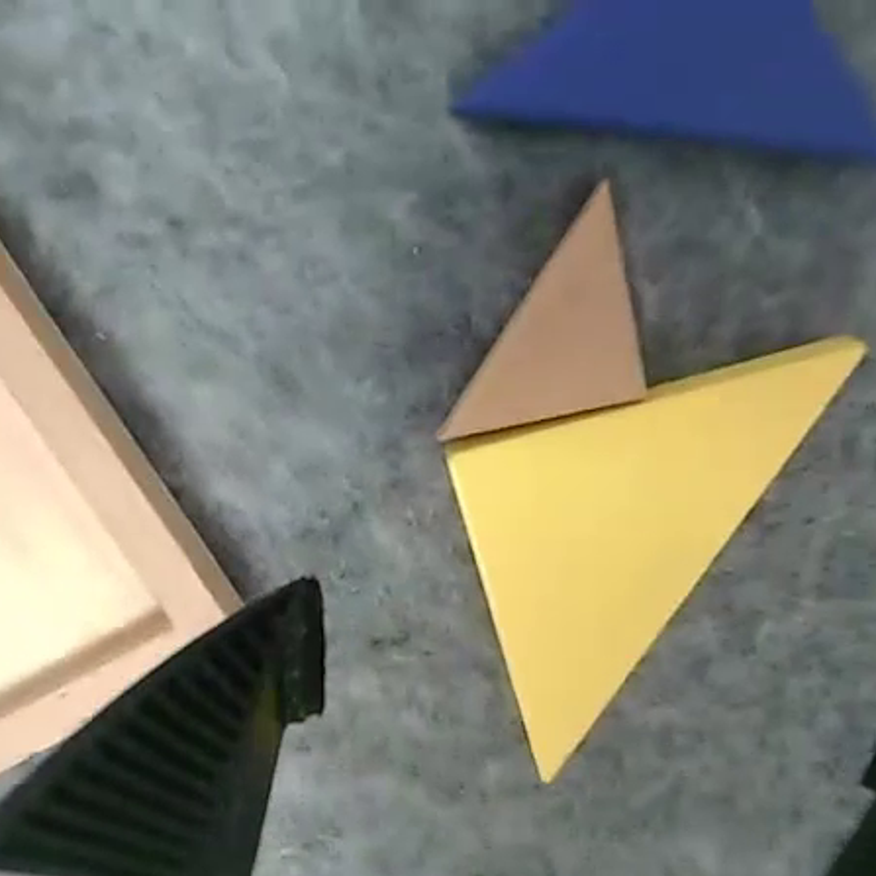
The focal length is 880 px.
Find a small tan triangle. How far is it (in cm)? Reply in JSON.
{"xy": [561, 334], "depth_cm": 14.3}
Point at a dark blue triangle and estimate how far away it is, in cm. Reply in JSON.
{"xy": [688, 69], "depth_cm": 13.1}
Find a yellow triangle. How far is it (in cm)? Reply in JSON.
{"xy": [630, 510], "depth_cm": 15.2}
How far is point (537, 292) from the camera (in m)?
0.14
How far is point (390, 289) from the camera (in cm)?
15.2
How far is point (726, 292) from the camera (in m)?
0.15
